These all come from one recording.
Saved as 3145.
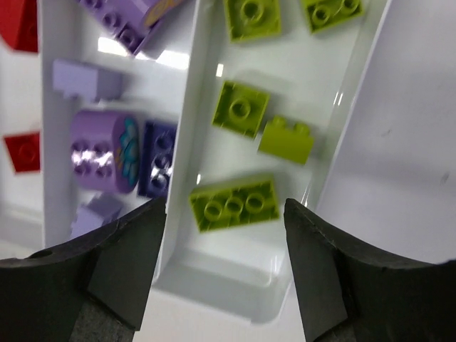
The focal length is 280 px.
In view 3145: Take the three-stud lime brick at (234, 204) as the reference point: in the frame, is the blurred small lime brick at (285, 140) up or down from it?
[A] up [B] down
A
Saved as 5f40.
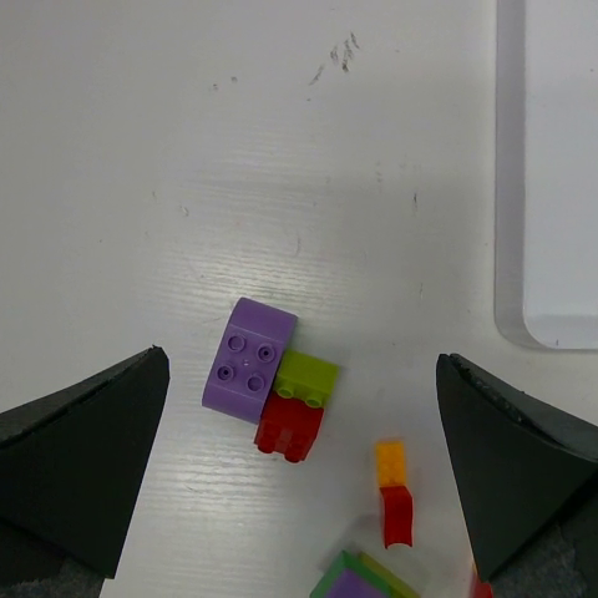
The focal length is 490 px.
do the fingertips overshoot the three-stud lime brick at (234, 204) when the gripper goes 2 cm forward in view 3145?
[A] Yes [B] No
B
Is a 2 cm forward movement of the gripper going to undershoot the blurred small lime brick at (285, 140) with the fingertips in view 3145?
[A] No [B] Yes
B
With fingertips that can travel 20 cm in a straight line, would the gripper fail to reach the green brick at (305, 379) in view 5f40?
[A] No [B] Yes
A
